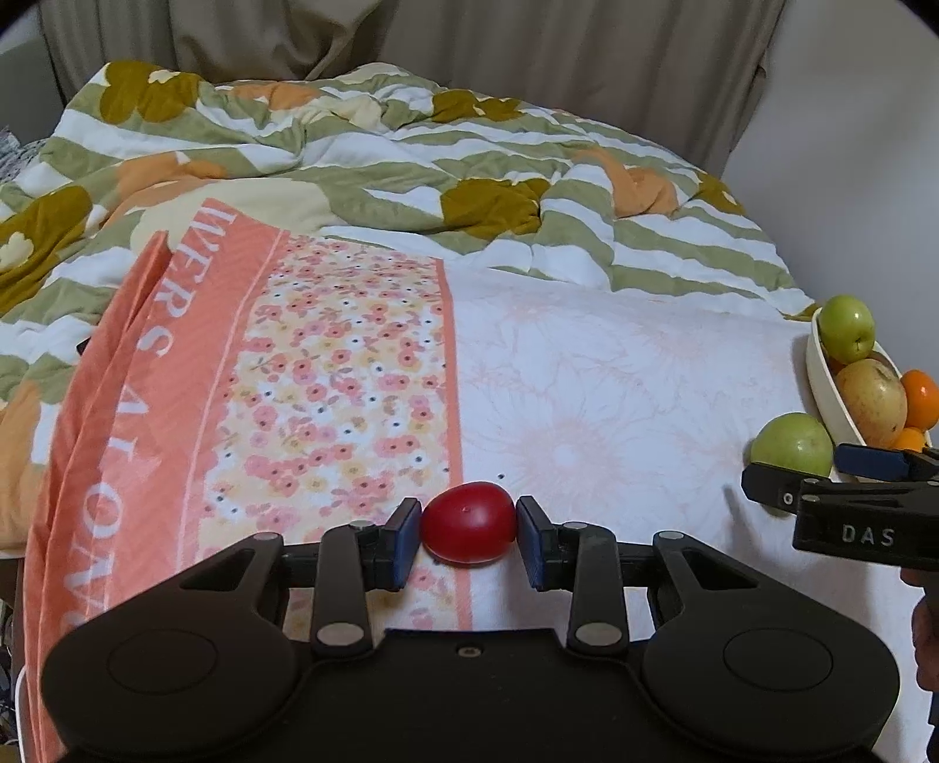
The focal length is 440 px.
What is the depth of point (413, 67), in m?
0.94
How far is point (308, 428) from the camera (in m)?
0.18
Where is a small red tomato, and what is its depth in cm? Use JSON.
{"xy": [468, 521], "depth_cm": 14.7}
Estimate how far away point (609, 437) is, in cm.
20.8
